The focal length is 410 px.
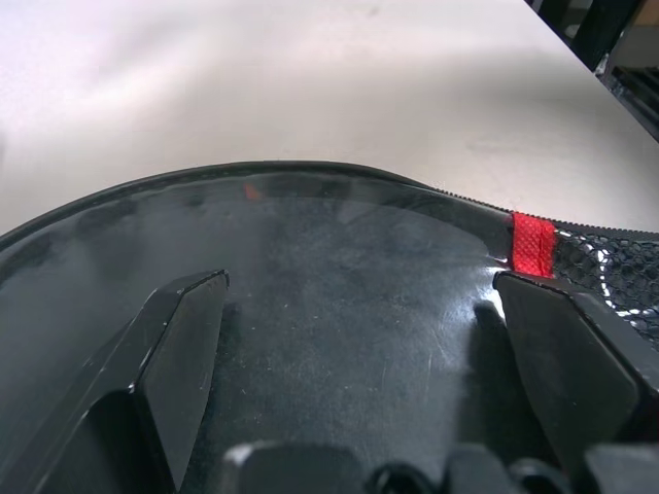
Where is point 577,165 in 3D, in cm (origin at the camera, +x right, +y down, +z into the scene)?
(11.1, -3.9, 18.1)

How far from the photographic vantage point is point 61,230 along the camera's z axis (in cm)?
11.9

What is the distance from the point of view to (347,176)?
5.37 inches

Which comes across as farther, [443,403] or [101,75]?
[101,75]

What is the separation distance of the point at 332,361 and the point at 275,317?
19 millimetres

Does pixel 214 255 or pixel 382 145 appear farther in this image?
pixel 382 145

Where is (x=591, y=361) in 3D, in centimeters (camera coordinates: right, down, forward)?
(4.3, 1.8, 6.7)

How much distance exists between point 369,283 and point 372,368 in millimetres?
25

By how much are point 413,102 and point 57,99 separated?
0.178 metres

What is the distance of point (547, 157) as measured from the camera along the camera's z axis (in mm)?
184

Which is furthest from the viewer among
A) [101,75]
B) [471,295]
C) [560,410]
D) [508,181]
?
[101,75]

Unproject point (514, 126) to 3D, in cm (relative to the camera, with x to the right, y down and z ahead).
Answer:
(9.1, -6.2, 20.1)

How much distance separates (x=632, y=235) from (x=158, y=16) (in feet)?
0.974

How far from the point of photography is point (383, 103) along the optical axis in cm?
21.0

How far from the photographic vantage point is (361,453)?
87mm

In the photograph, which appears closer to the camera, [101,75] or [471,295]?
[471,295]

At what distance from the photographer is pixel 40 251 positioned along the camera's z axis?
0.114 meters

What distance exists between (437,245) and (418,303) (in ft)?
0.069

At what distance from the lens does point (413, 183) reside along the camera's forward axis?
0.465 ft

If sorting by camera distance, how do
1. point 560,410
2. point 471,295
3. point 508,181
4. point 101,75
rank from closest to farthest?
1. point 560,410
2. point 471,295
3. point 508,181
4. point 101,75

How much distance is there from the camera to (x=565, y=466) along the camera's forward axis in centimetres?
7.2

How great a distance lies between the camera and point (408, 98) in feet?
0.703

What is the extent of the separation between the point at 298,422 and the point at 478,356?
0.150ft
